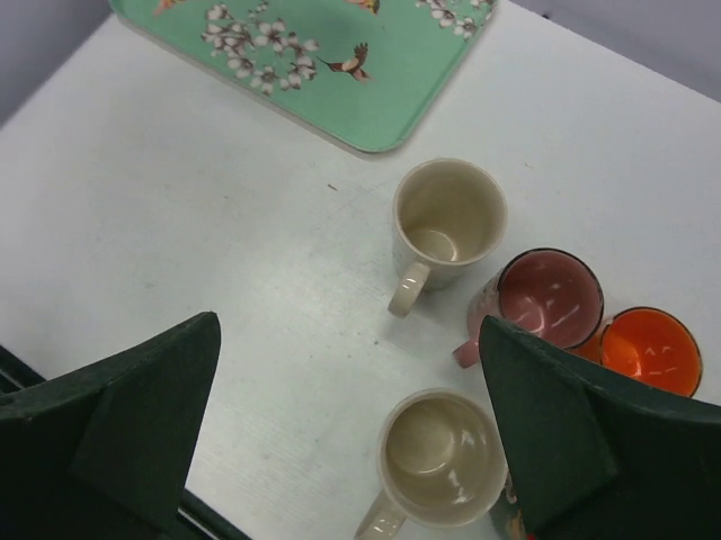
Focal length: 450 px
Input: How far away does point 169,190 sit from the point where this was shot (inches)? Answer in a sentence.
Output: The distance from the camera to point 169,190 comes out to 20.3 inches.
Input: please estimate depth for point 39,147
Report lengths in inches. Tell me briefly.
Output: Point 39,147 is at a depth of 21.1 inches.
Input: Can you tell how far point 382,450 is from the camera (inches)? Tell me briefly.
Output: The camera sees point 382,450 at a depth of 12.3 inches.
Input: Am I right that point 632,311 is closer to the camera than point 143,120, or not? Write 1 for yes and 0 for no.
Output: 1
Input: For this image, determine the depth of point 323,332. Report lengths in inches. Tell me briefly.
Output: Point 323,332 has a depth from the camera of 18.5 inches.
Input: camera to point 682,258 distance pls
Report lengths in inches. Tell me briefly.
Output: Point 682,258 lies at roughly 19.1 inches from the camera.
